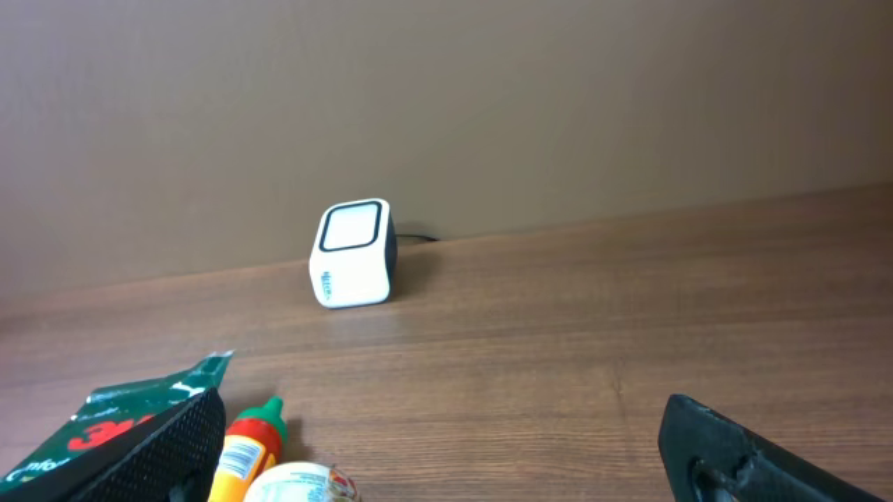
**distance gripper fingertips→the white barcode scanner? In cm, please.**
about 43.4cm

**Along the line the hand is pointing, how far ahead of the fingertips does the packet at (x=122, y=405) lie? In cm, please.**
about 20.9cm

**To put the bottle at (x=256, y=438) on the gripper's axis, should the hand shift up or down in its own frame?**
down

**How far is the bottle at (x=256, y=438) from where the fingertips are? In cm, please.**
about 26.2cm

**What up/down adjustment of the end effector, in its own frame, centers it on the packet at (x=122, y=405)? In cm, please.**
down 19.9cm

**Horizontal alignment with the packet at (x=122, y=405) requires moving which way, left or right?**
left

